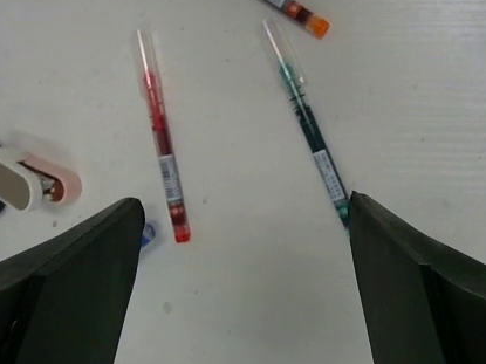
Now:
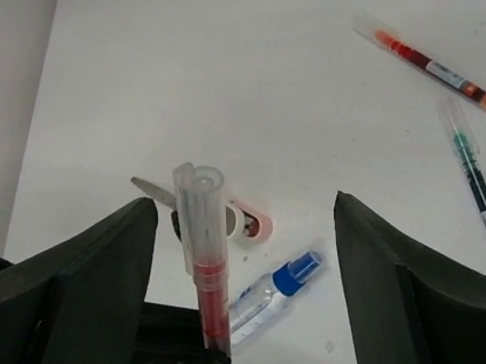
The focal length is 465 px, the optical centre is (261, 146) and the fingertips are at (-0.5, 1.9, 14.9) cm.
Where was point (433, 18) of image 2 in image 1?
out of view
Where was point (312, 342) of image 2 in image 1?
[149, 304]
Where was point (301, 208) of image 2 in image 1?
[114, 161]
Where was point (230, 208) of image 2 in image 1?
[19, 174]
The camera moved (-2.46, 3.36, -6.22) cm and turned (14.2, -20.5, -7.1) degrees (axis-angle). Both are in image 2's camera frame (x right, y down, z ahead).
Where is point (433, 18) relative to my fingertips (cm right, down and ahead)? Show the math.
Match in image 1: out of view, so can't triangulate
Depth by eye ≈ 34.3 cm
Right of the camera ≈ 12.9 cm
Down from the camera ≈ -9.5 cm
Offset = (right, down, depth) - fingertips = (12.9, -9.5, 34.3) - (-0.5, 1.9, 14.9) = (13.4, -11.4, 19.4) cm
Would closing now pinch that exact spot? no
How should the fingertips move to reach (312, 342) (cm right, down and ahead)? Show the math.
Match in image 1: (149, 304)
Lens distortion: small
Without the rotation = (149, 304) rotated by (-14.2, 20.5, 7.1) degrees = (287, 434)
Disparity in y = 434 - 342 = 92 px
Pixels from centre = 434 - 146 = 288 px
Depth = (focal length * move down - pixels from centre * move ahead) / disparity = (465 * 3.36 - 288 * (-6.22)) / 92 = (1562.4 - (-1791.36)) / 92 = 3353.76 / 92 = 36.5 cm
Right of the camera ≈ 4.0 cm
Down from the camera ≈ 15.5 cm
Offset = (right, down, depth) - fingertips = (4.0, 15.5, 36.5) - (-0.5, 1.9, 14.9) = (4.5, 13.6, 21.6) cm
Would closing now pinch that exact spot? no
